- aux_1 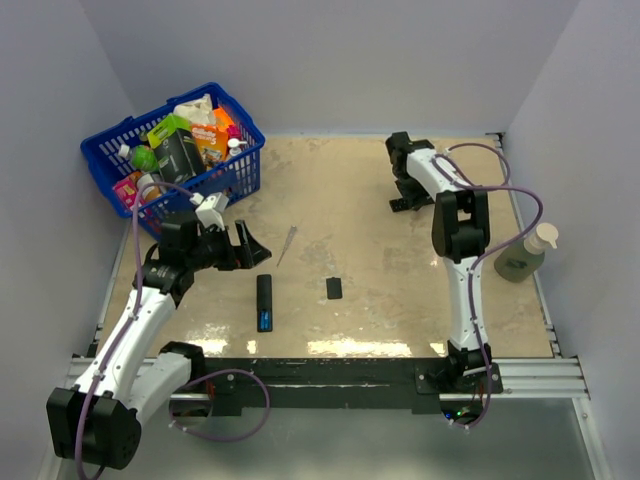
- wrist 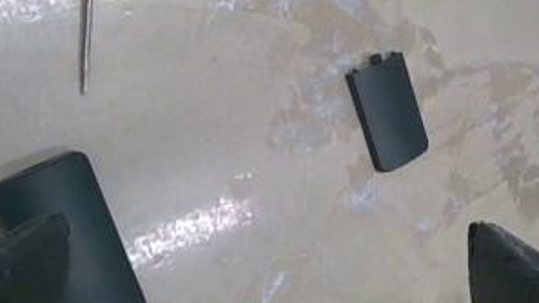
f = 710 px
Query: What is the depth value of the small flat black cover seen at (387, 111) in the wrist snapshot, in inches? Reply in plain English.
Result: It's 14.5 inches away.
